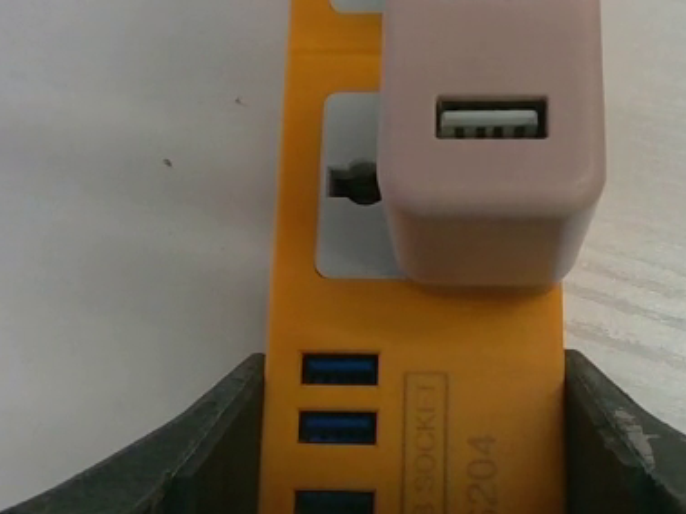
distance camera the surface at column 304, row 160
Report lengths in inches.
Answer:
5.4 in.
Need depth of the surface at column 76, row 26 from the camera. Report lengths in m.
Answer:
0.190 m.
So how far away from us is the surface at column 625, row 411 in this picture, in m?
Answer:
0.106 m.
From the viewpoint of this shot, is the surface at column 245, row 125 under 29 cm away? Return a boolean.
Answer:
True
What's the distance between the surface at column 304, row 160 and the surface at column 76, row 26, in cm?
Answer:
8.5 cm.
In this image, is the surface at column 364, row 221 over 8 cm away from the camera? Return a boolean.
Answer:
True
